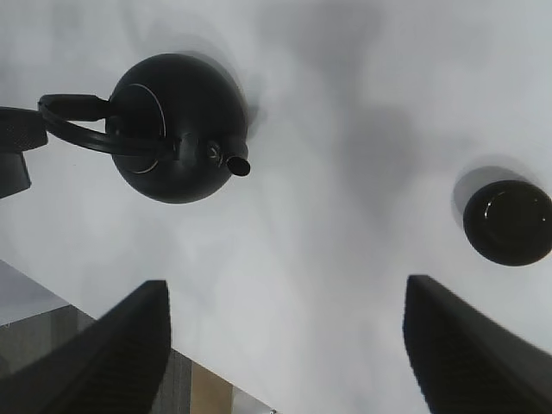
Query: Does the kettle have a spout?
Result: Yes, a short one
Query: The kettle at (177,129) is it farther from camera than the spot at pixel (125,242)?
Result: no
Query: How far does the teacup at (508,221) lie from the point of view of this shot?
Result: 27.4 centimetres
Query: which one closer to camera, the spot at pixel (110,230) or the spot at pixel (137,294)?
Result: the spot at pixel (137,294)
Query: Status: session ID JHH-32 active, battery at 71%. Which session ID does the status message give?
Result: The session ID is JHH-32.
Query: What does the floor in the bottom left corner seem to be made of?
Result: Wood
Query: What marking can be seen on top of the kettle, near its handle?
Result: A thin curved line
